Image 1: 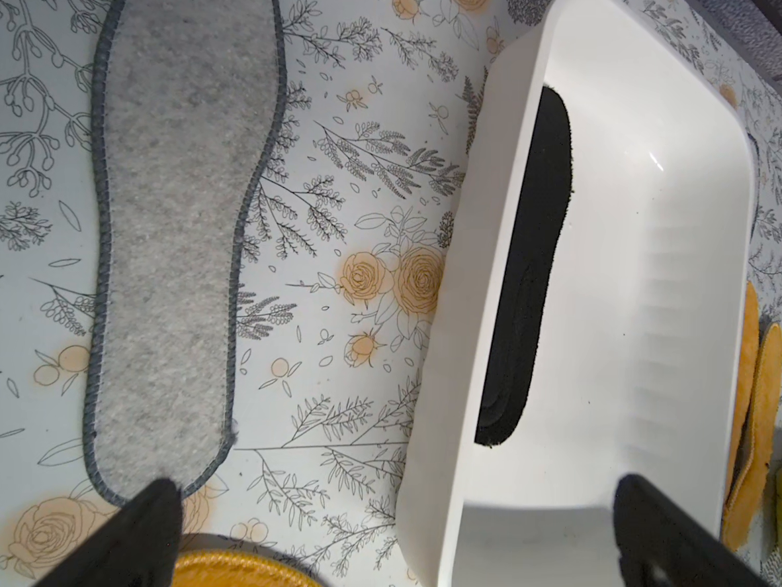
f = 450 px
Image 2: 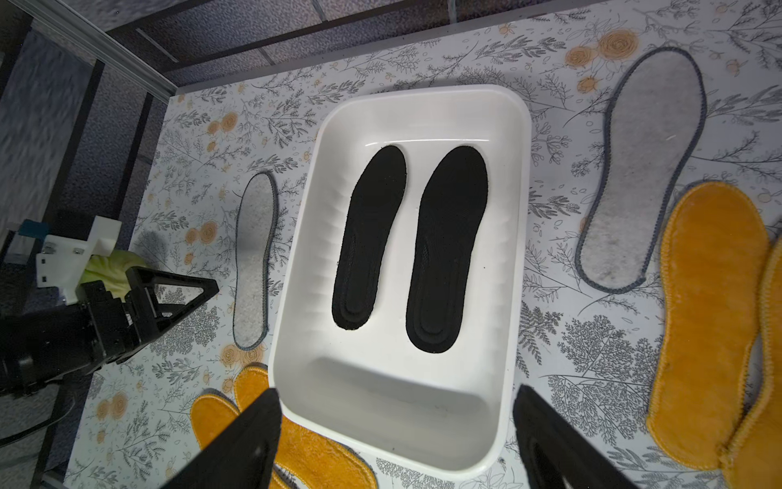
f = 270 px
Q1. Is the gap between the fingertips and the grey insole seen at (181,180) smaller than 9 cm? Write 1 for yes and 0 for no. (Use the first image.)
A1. 0

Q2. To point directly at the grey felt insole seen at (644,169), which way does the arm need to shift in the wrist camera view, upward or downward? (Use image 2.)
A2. up

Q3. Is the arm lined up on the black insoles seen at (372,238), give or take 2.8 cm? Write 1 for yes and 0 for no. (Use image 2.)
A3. 0

